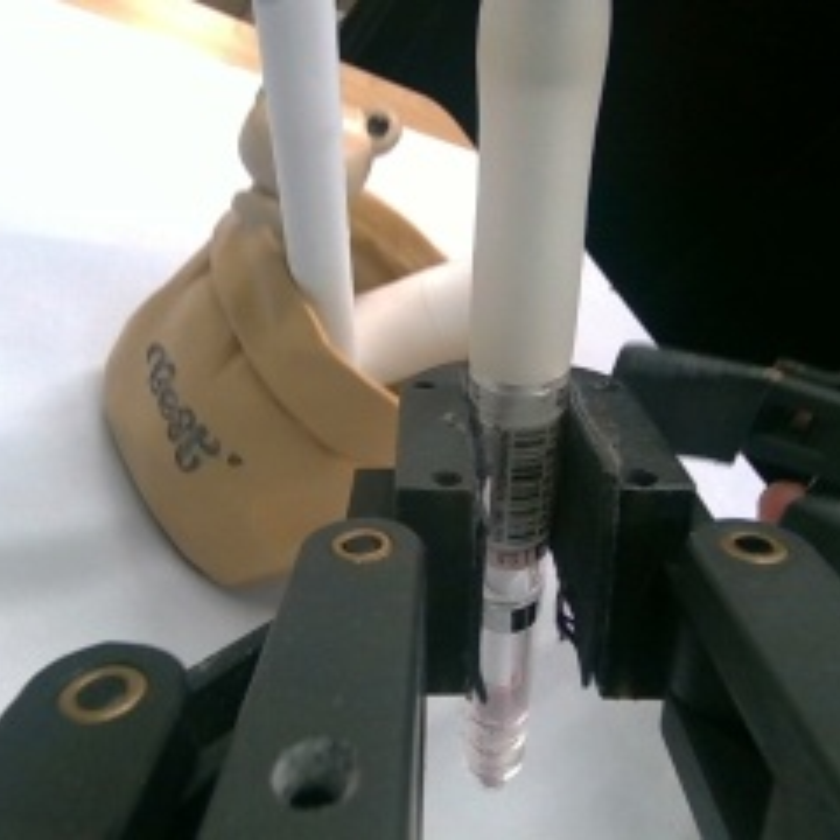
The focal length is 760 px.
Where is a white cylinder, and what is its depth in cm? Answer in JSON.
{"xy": [540, 36], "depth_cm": 7.7}
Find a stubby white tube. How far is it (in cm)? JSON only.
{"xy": [313, 239], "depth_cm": 14.4}
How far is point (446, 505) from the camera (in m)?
0.08
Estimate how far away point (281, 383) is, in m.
0.15
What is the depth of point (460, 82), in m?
1.43
